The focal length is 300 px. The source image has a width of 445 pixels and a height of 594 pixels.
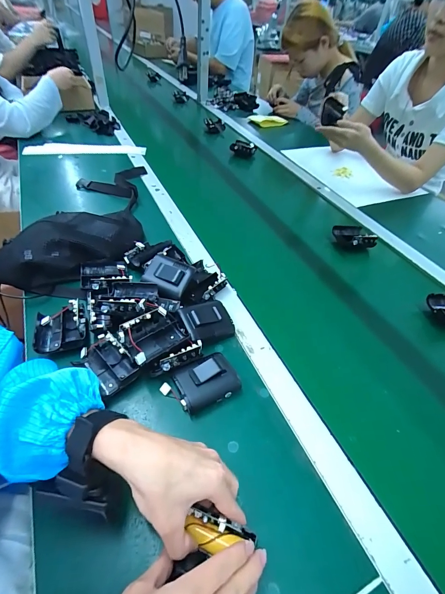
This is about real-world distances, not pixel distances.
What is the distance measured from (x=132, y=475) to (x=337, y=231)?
2.026 ft

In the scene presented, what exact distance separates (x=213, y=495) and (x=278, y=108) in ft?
4.657

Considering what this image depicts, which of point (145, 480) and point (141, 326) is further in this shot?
point (141, 326)

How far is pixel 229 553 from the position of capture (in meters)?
0.252

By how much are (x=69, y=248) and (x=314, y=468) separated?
1.638 ft

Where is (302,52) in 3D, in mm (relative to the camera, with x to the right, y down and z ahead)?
(299, -910, 1115)

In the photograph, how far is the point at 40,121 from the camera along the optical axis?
3.298 feet

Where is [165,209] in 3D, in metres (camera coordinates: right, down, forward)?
(-0.141, -0.215, 0.739)

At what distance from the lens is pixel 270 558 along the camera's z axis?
298 millimetres

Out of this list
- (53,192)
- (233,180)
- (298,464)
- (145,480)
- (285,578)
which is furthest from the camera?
(233,180)

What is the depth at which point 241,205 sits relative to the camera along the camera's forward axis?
3.758ft

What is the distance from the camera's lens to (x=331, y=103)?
2.327ft

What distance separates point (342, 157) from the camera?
102.3 centimetres

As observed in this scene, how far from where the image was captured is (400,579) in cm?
29.0

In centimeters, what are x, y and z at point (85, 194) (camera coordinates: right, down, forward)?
(-35.7, -26.7, 77.9)

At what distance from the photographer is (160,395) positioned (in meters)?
0.406

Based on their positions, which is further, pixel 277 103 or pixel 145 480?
pixel 277 103

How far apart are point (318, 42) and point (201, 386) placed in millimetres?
1306

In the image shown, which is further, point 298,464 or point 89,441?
point 298,464

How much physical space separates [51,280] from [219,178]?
82.9cm

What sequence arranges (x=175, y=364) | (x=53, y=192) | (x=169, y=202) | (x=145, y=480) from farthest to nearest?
(x=53, y=192) → (x=169, y=202) → (x=175, y=364) → (x=145, y=480)

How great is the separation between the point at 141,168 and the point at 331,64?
0.916 meters

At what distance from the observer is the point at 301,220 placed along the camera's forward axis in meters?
1.003
